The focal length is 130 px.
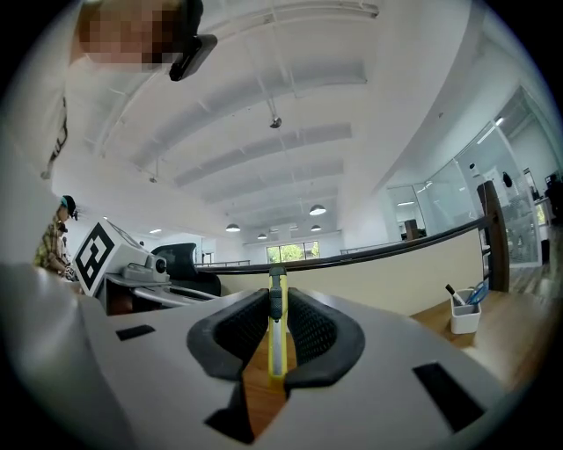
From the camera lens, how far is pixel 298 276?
514mm

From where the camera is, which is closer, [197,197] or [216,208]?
[197,197]

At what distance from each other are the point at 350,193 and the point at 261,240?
4.263 metres

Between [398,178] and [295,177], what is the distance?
3001 millimetres

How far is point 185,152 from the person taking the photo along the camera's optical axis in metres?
2.679

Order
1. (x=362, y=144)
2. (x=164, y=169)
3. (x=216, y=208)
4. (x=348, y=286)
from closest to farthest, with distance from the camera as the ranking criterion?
(x=348, y=286) → (x=362, y=144) → (x=164, y=169) → (x=216, y=208)

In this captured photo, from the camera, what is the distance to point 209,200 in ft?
16.131

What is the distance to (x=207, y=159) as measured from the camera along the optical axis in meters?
3.149

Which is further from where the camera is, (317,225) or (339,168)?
(317,225)

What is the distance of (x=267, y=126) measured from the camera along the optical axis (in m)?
2.484

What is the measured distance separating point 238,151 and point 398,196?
14.395 ft

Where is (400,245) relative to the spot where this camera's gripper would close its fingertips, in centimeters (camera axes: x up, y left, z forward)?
(-5.1, -54.9, 37.0)

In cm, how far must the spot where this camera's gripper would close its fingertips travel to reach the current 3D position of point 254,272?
50.6

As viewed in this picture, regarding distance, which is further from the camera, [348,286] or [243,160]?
[243,160]

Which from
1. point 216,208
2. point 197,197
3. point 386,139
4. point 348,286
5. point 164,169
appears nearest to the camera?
point 348,286

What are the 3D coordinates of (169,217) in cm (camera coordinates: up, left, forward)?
(18.3, 395.4, 390.9)

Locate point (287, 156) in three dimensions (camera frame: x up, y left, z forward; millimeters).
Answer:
(1812, -174, 3379)

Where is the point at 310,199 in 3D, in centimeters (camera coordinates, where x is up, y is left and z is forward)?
(94.0, -124.5, 535.8)

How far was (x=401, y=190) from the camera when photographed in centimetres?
281.1

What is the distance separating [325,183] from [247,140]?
2993 mm

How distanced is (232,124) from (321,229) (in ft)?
16.412

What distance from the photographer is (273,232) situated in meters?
6.279

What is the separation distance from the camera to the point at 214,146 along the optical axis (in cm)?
276.3

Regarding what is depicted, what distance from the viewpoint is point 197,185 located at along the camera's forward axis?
404.8 cm

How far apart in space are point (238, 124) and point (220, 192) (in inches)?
107.61

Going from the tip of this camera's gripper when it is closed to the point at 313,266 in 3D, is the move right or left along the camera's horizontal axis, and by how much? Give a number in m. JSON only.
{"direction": "right", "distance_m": 0.141}

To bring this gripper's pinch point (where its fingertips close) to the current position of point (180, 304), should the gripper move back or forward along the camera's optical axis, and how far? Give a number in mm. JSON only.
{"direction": "back", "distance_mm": 22}
